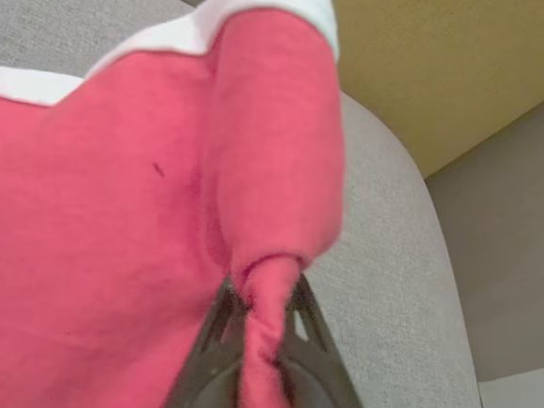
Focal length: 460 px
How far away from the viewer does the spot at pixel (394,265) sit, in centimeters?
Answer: 28.7 cm
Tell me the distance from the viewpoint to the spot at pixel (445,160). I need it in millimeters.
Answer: 537 mm
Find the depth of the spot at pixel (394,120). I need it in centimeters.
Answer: 48.3 cm
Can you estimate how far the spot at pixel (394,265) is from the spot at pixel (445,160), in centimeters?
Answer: 29.1 cm
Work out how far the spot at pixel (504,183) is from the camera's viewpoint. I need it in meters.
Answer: 0.493 m
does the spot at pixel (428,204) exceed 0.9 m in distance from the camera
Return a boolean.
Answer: false
